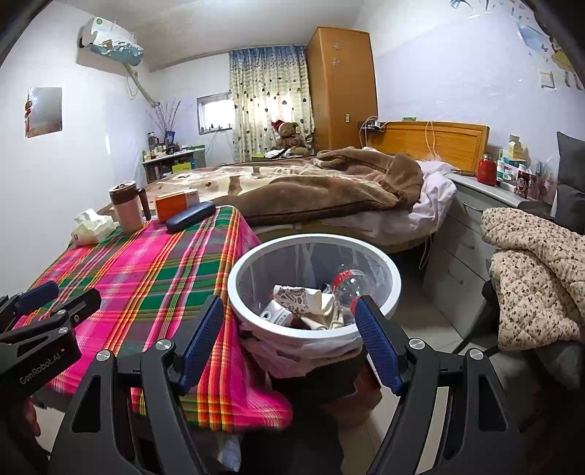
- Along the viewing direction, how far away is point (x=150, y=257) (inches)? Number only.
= 15.1
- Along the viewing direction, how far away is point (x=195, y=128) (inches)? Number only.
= 98.8
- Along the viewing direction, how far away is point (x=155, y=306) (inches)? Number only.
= 10.2
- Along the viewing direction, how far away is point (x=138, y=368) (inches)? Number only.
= 2.4
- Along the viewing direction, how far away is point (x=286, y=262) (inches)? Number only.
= 16.2
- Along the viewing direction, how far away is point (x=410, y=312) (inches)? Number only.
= 32.7
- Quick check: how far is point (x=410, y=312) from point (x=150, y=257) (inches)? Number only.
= 37.5
